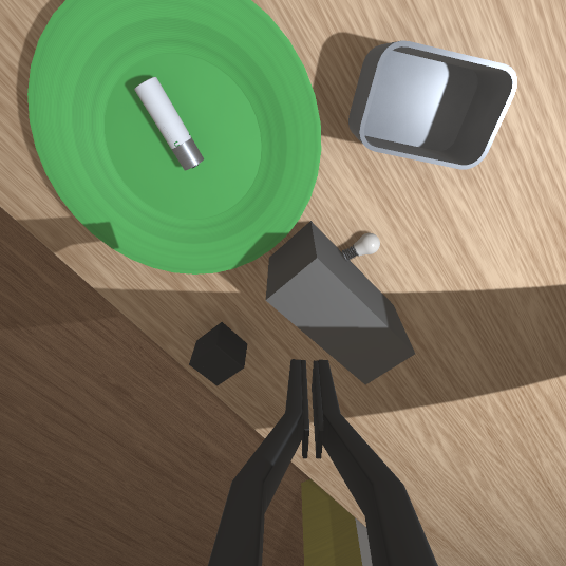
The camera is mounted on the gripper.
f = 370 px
Query: Work out how far the bulb @ (362, 246) is from the bin @ (430, 104). Measure in inches. Roughly is fine.
Result: Somewhere around 5 in.
Query: Work out how far the surface at (418, 59) is from the battery @ (169, 123). Measure in inches. Roughly is fine.
Result: Somewhere around 7 in.
Query: Work out how far the plate @ (215, 100) is from the block @ (336, 305). Measure in inches. Roughly is fine.
Result: Somewhere around 7 in.
